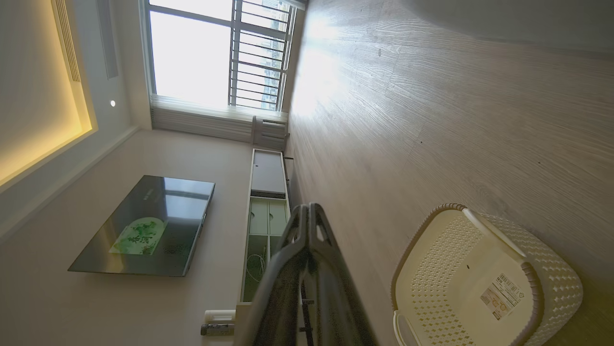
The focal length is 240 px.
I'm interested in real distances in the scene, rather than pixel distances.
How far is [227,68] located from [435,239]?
4171 millimetres

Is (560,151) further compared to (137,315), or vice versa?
(137,315)

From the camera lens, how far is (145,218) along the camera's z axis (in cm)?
206.3

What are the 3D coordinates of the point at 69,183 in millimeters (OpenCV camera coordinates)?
(-2482, 114, 2403)

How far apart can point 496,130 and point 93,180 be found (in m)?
3.40

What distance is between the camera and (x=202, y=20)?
3.57 metres

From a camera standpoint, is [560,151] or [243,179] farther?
[243,179]

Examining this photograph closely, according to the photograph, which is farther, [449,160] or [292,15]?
[292,15]

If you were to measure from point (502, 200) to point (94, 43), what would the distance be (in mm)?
4236

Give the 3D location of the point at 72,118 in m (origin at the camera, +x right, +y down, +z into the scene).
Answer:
(-2.681, -0.619, 2.617)

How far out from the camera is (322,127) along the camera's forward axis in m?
1.82

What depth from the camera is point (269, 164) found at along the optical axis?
258.3 centimetres

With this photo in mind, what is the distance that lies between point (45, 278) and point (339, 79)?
8.049 ft

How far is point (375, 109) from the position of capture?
1018mm

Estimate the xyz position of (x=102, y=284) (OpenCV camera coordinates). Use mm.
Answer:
(-1435, 786, 1616)

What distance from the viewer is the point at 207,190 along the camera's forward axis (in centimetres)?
254.9

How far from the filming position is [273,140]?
373.8cm

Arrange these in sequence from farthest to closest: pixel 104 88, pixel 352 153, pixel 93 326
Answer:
pixel 104 88 > pixel 93 326 > pixel 352 153

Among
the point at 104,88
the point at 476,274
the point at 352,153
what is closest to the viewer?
the point at 476,274

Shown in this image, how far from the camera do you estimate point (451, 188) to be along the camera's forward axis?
596 millimetres

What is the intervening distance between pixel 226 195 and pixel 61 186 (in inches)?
64.39

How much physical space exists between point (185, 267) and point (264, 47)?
3306 mm

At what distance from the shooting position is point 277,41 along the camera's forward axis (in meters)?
3.65
